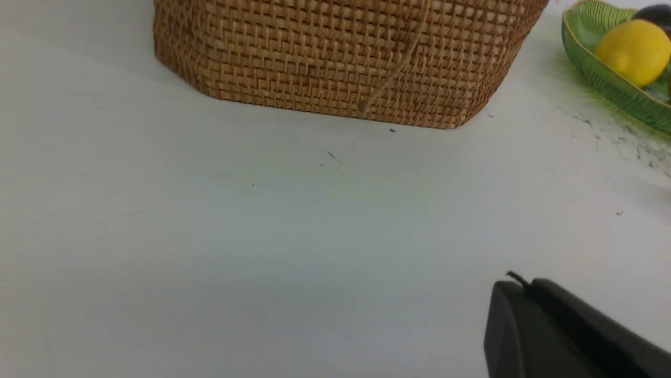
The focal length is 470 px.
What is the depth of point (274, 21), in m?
0.28
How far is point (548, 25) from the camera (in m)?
0.63
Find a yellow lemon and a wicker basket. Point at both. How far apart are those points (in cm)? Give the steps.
Yellow lemon: at (634, 52), depth: about 45.2 cm
Wicker basket: at (340, 58), depth: about 30.1 cm
Offset across the image: about 28.4 cm
Depth offset = 45.2 - 30.1 = 15.1 cm
Total distance = sqrt(offset across the image^2 + depth offset^2) = sqrt(28.4^2 + 15.1^2) = 32.2 cm
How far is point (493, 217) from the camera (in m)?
0.32
